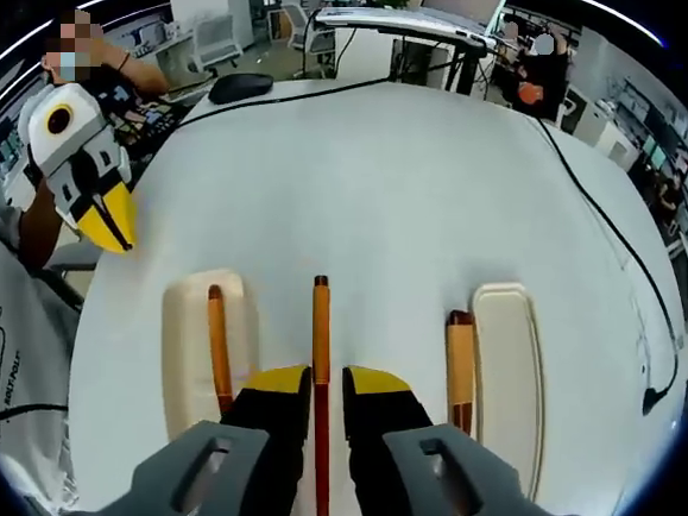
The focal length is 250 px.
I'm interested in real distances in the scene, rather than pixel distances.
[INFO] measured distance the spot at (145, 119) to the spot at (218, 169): 477 mm
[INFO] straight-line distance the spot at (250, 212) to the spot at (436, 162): 171 mm
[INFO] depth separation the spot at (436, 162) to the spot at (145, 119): 175 mm
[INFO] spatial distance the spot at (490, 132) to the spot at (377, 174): 206 mm
